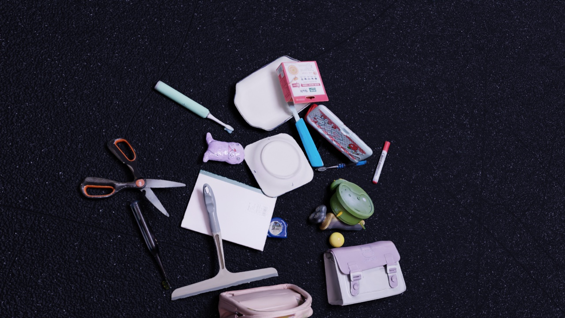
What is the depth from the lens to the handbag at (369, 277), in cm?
107.6
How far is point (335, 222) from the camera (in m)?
1.076
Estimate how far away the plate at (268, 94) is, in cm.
113.6
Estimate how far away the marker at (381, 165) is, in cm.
123.1
